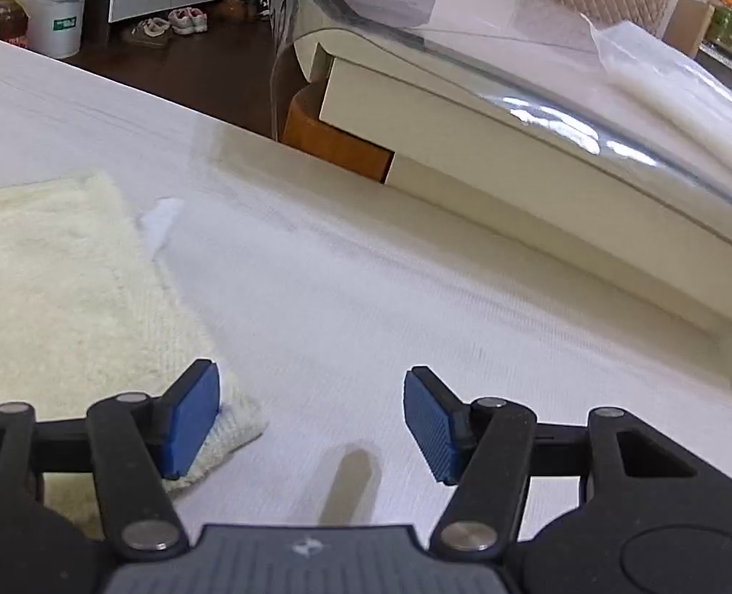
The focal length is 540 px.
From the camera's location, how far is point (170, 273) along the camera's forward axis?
0.215 meters

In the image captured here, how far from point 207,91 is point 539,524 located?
1.945m

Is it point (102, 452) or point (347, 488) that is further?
point (347, 488)

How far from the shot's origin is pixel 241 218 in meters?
0.258

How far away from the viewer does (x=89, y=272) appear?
18.5 centimetres

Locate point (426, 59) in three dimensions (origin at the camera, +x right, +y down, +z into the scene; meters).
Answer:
(0.032, -0.117, 0.250)

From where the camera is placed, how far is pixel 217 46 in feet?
7.216

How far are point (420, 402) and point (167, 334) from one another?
99 mm

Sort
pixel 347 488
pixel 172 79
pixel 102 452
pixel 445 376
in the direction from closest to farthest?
pixel 102 452 < pixel 347 488 < pixel 445 376 < pixel 172 79

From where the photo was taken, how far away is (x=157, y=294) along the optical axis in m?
0.189

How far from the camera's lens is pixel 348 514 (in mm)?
161

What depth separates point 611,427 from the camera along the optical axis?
0.086 meters

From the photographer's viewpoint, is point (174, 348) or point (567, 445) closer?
point (567, 445)

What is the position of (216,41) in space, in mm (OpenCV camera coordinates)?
(-674, -1180, 2230)

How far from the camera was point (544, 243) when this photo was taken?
308 mm

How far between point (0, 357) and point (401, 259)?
186 millimetres

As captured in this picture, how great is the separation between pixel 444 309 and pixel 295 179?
0.115 metres

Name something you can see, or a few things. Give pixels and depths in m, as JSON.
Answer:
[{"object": "small white scrap", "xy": [162, 217], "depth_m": 0.241}]
